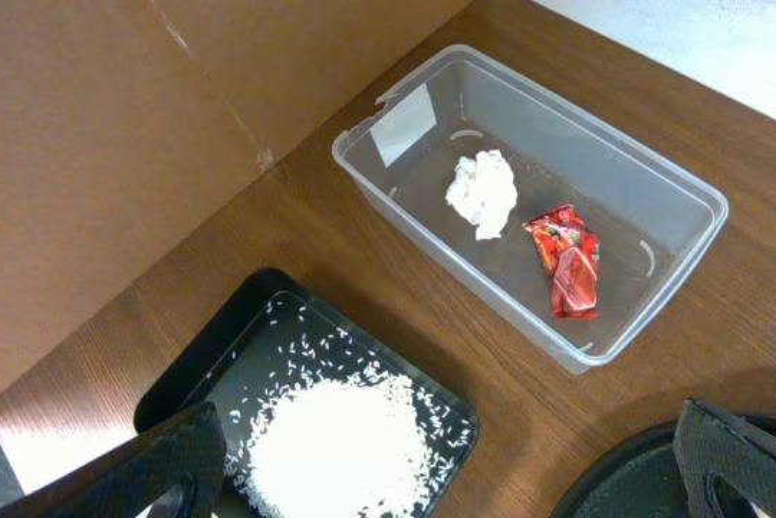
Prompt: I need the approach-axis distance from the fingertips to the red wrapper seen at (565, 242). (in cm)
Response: That'd be 33.3 cm.

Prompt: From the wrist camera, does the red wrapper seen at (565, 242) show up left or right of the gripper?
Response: Right, no doubt.

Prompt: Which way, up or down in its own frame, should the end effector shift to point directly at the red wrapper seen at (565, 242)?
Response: Move the gripper down.

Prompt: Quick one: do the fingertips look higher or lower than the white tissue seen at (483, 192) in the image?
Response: In the image, the fingertips appear lower than the white tissue seen at (483, 192).

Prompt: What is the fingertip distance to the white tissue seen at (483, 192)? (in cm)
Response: It measures 40.3 cm.

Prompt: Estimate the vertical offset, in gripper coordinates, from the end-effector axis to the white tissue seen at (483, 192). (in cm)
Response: The gripper should go 7.7 cm down.

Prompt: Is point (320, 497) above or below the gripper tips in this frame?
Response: In the frame, point (320, 497) is below the gripper tips.

